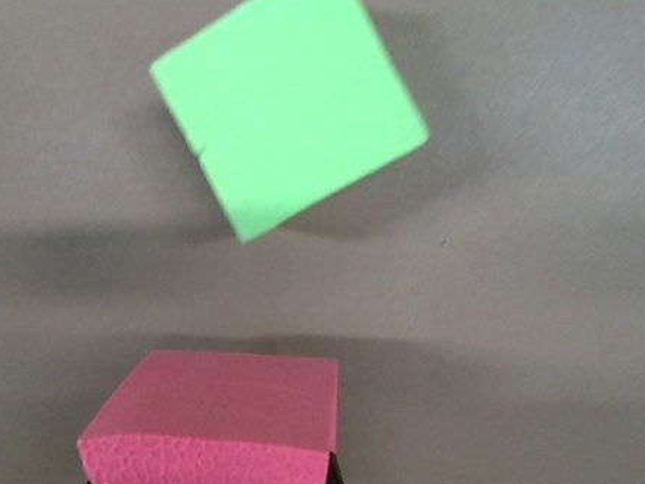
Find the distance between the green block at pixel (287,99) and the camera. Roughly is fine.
Roughly 16 cm.
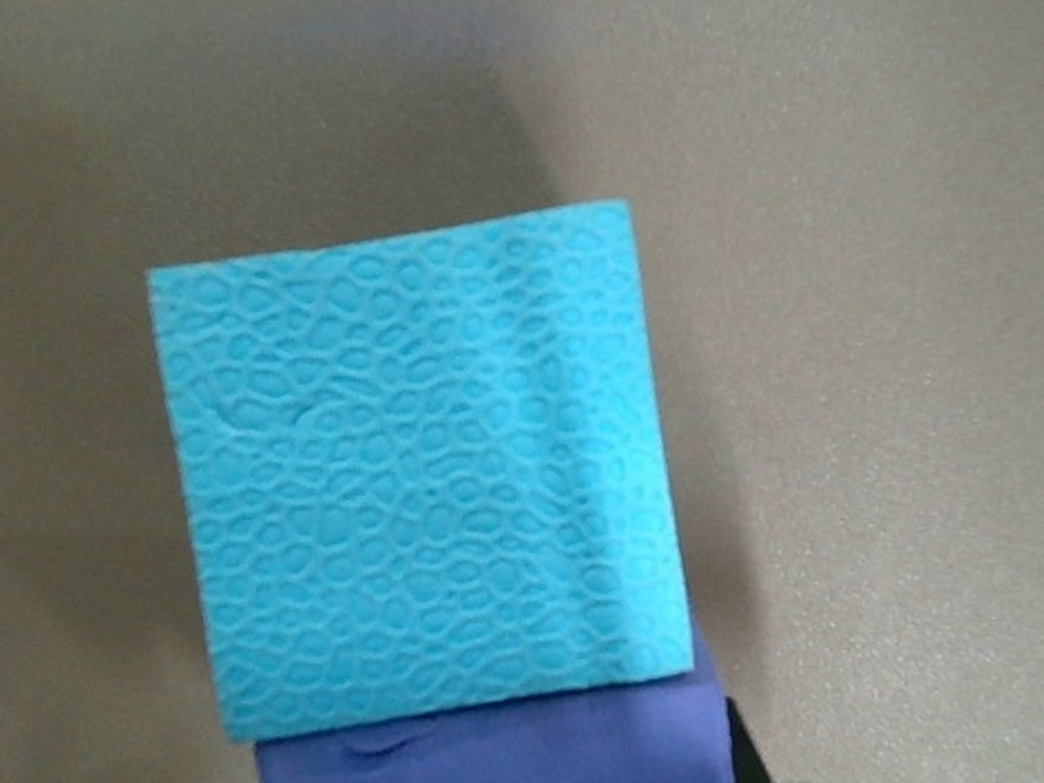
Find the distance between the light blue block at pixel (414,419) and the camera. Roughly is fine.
Roughly 10 cm.
